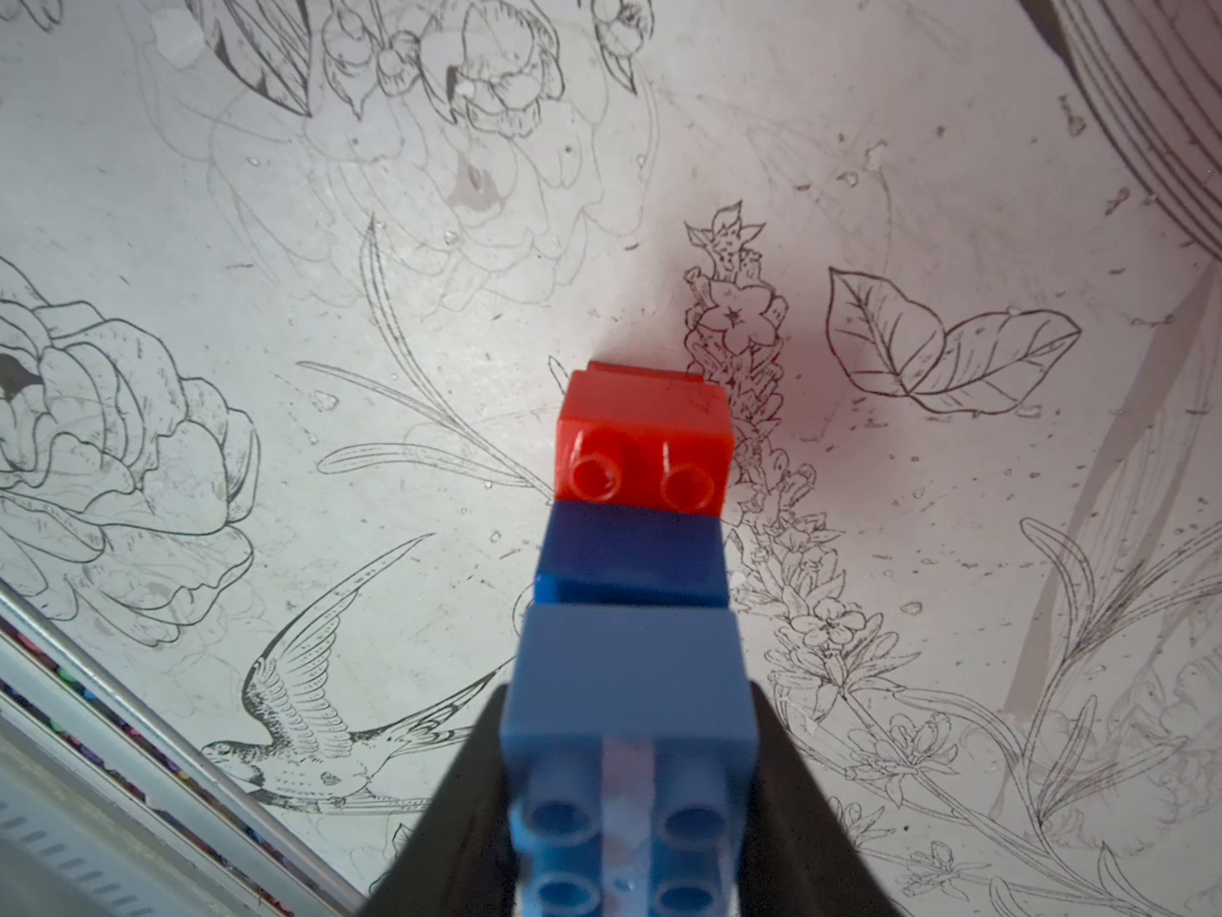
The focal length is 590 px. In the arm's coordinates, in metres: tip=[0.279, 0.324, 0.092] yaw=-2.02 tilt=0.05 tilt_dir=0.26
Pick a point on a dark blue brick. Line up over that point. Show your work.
Dark blue brick: pixel (632, 565)
Spot straight below the gripper: (629, 720)
Gap right in the picture: about 0.000 m
Gap up in the picture: about 0.021 m
Picture right, in the arm's axes = (cos(yaw), sin(yaw)) = (cos(-2.02), sin(-2.02)) = (-0.434, -0.901)
Picture up, in the arm's axes = (-sin(yaw), cos(yaw)) = (0.901, -0.434)
Move = gap right * picture right + gap up * picture up = 0.000 * (-0.434, -0.901) + 0.021 * (0.901, -0.434) = (0.019, -0.009) m
New position = tip + move = (0.279, 0.324) + (0.019, -0.009) = (0.298, 0.315) m
Length of the move = sqrt(0.019^2 + (-0.009)^2) = 0.021 m
Lined up before the move (within 0.02 m)? 0.021 >= 0.02, so no
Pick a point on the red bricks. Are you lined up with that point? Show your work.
Red bricks: pixel (647, 434)
Spot straight below the gripper: (629, 720)
Gap right in the picture: about 0.002 m
Gap up in the picture: about 0.034 m
Picture right, in the arm's axes = (cos(yaw), sin(yaw)) = (cos(-2.02), sin(-2.02)) = (-0.434, -0.901)
Picture up, in the arm's axes = (-sin(yaw), cos(yaw)) = (0.901, -0.434)
Move = gap right * picture right + gap up * picture up = 0.002 * (-0.434, -0.901) + 0.034 * (0.901, -0.434) = (0.030, -0.017) m
New position = tip + move = (0.279, 0.324) + (0.030, -0.017) = (0.309, 0.307) m
Length of the move = sqrt(0.030^2 + (-0.017)^2) = 0.034 m
Lined up (within 0.02 m)? 0.034 >= 0.02, so no
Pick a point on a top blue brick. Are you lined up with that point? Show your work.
Top blue brick: pixel (632, 685)
Spot straight below the gripper: (629, 720)
Gap right in the picture: about 0.001 m
Gap up in the picture: about 0.021 m
Picture right, in the arm's axes = (cos(yaw), sin(yaw)) = (cos(-2.02), sin(-2.02)) = (-0.434, -0.901)
Picture up, in the arm's axes = (-sin(yaw), cos(yaw)) = (0.901, -0.434)
Move = gap right * picture right + gap up * picture up = 0.001 * (-0.434, -0.901) + 0.021 * (0.901, -0.434) = (0.018, -0.010) m
New position = tip + move = (0.279, 0.324) + (0.018, -0.010) = (0.297, 0.314) m
Length of the move = sqrt(0.018^2 + (-0.010)^2) = 0.021 m
Lined up (within 0.02 m)? 0.021 >= 0.02, so no
